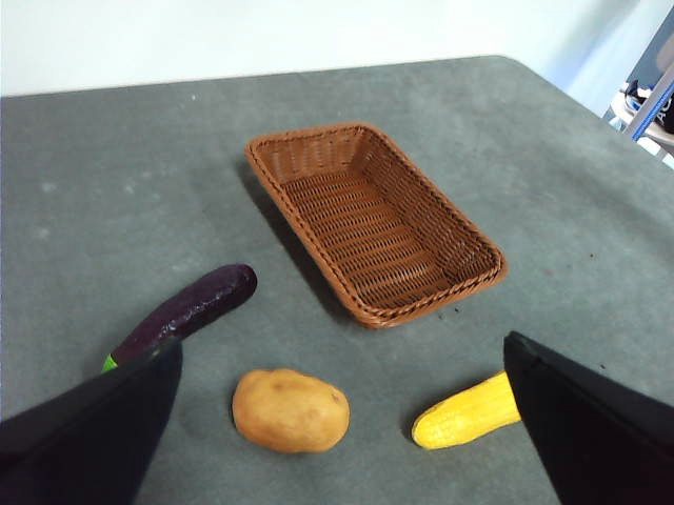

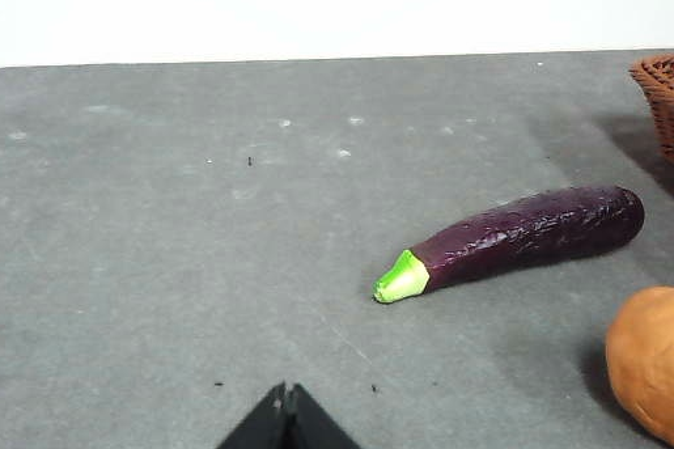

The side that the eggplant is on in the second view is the right.
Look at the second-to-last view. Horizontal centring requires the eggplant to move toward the right.
